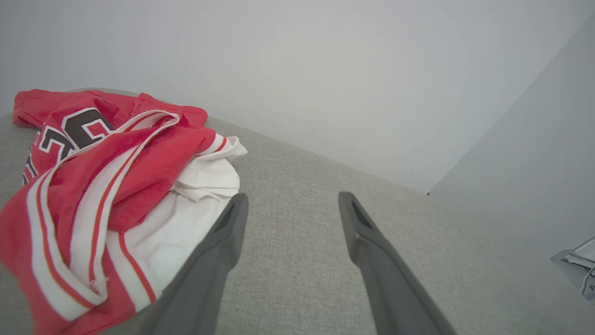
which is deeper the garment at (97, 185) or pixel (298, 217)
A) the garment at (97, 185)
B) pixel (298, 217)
B

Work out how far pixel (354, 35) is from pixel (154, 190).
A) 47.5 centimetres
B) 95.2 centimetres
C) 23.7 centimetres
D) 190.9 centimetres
A

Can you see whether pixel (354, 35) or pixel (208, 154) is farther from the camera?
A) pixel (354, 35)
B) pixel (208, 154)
A

